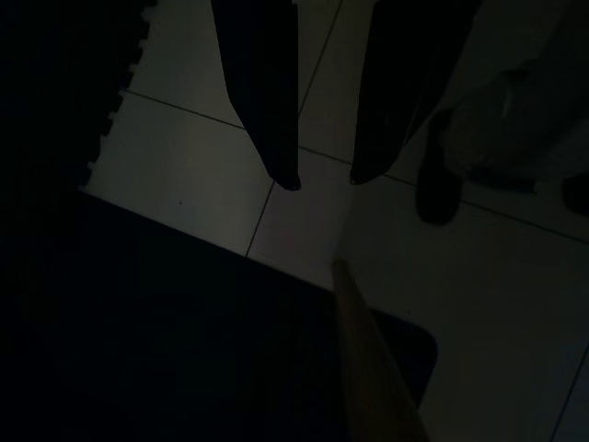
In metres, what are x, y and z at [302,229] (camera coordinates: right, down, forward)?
(0.015, 0.004, 0.679)

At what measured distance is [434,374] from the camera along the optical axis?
634mm

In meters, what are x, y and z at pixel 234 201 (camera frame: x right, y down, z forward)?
(-0.115, -0.050, 0.703)

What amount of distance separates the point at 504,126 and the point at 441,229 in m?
0.375

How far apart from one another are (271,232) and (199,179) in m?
0.180

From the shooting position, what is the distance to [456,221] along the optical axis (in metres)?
0.632

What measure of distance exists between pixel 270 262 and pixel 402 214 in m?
0.256

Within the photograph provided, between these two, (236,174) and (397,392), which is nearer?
(397,392)

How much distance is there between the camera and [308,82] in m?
0.684

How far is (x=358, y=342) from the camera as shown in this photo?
1.089ft

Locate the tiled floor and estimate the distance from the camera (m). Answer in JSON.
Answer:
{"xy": [213, 176], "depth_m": 0.713}

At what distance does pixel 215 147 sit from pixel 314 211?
23.1 cm

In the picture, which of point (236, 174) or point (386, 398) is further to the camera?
point (236, 174)

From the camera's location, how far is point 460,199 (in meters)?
0.633

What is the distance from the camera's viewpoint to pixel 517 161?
27.4 cm

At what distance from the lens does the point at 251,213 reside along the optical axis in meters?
0.696

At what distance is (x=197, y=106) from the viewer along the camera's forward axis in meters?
0.725

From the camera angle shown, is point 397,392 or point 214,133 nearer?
point 397,392
